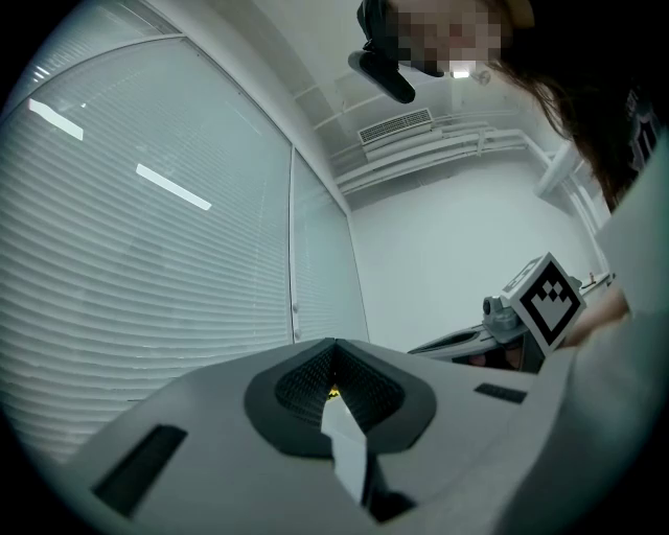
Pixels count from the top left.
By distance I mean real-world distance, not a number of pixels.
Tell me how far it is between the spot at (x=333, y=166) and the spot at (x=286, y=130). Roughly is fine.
Roughly 1.2 m.

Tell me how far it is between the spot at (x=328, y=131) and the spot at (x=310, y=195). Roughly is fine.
Roughly 1.6 m.

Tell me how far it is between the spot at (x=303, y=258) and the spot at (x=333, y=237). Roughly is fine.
Roughly 0.6 m.

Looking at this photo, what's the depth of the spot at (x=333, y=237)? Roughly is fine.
Roughly 1.3 m.

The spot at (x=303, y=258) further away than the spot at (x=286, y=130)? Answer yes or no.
No.

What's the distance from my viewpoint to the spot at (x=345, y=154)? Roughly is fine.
Roughly 2.0 m.

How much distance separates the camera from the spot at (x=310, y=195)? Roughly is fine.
Roughly 1.1 m.

